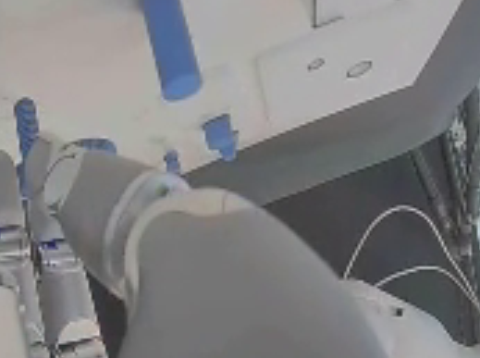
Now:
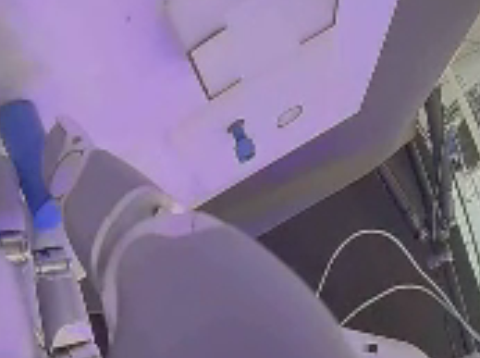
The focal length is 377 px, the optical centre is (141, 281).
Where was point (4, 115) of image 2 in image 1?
out of view
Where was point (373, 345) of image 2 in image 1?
[399, 309]
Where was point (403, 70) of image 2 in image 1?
[458, 56]
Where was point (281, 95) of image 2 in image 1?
[358, 48]
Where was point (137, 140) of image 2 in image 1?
[234, 55]
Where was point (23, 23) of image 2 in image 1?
out of view
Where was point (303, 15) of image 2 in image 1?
out of view
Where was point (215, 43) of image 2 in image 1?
out of view
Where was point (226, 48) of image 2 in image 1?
out of view
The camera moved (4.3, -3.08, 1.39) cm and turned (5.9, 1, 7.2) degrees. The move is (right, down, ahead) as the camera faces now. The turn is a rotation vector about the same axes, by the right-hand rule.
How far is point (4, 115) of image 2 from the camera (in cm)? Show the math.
In image 1: out of view, so can't triangulate
Depth ~ 13.2 cm
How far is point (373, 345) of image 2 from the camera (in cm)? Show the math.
In image 1: (399, 309)
Lens distortion: too large to triangulate
Depth ~ 36.1 cm
